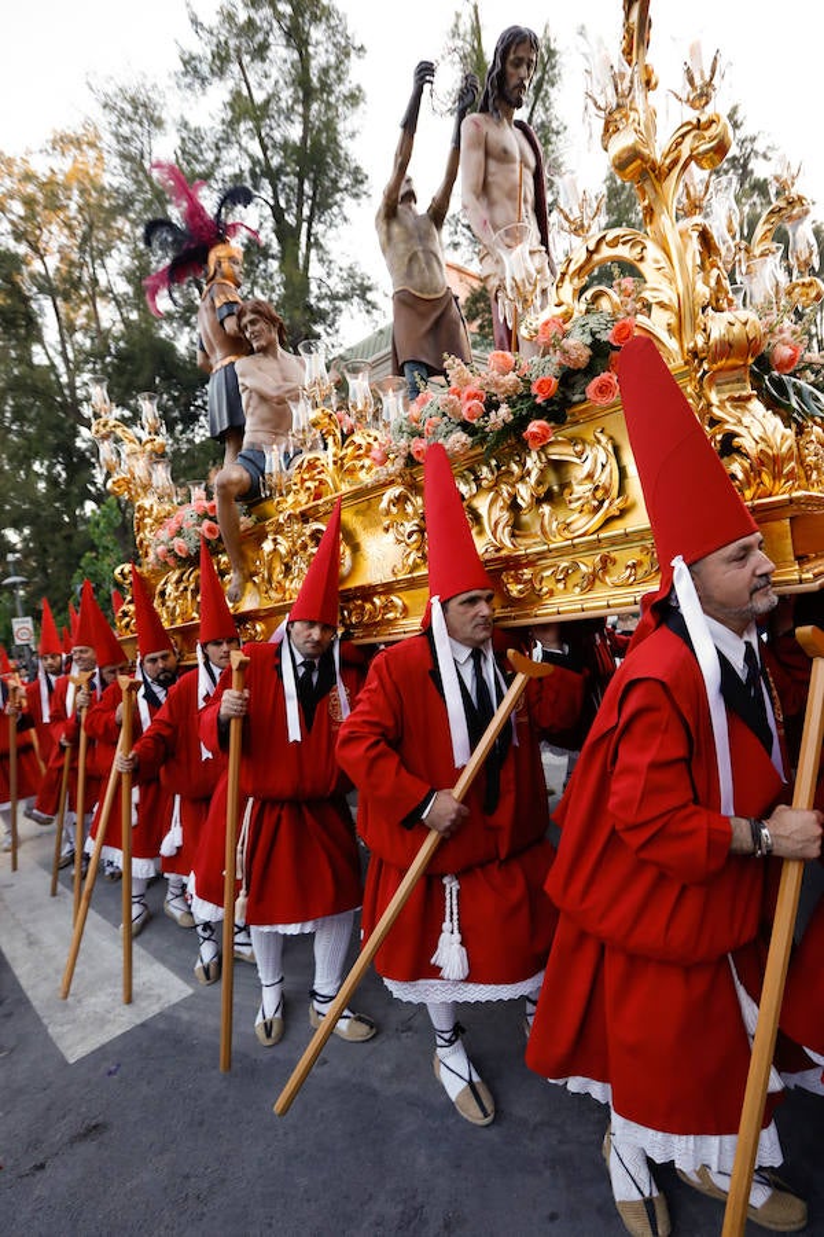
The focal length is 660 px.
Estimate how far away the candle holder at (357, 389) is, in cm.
375.4
